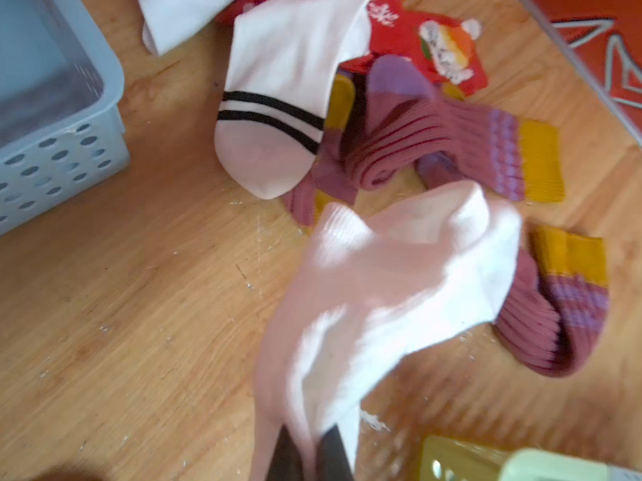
**Please tell me the depth of the wooden table at x=63, y=341 as seen from the camera.**
8 in

**Let me check the distance from point x=260, y=223 to the purple socks at x=430, y=139.**
5 in

**What's the distance from my viewpoint to the purple socks at x=430, y=139?**
9 in

**How far away does point x=260, y=223 sit from the point where this was shot?**
10 in

**What's the camera depth reading for point x=569, y=13?**
17 in

**For this image, determine the depth of the red socks at x=396, y=31.**
11 in

**depth from camera for point x=587, y=24**
17 in

**depth from camera for point x=434, y=81**
12 in

